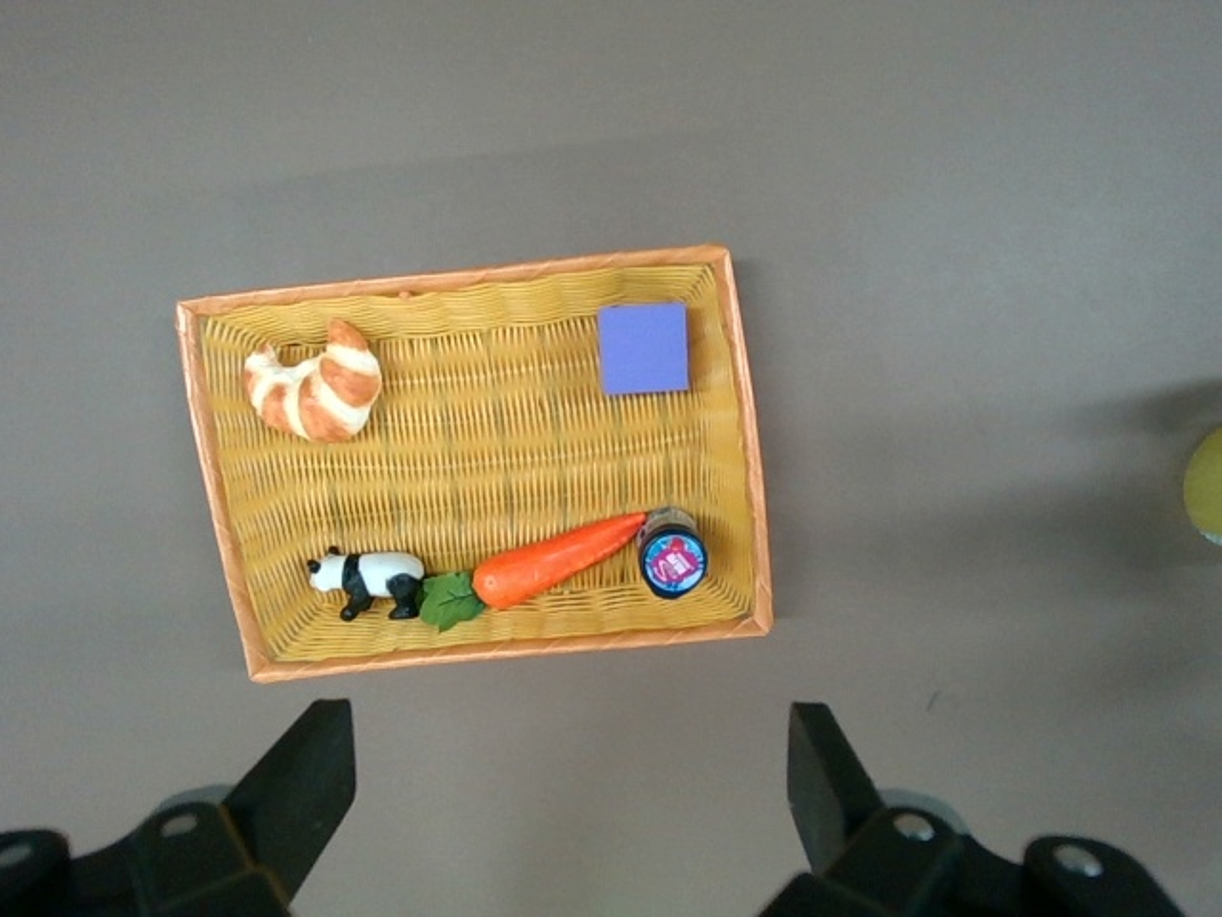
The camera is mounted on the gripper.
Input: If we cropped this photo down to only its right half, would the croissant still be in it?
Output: no
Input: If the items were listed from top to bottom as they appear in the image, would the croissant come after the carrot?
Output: no
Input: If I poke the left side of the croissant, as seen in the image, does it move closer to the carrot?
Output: yes
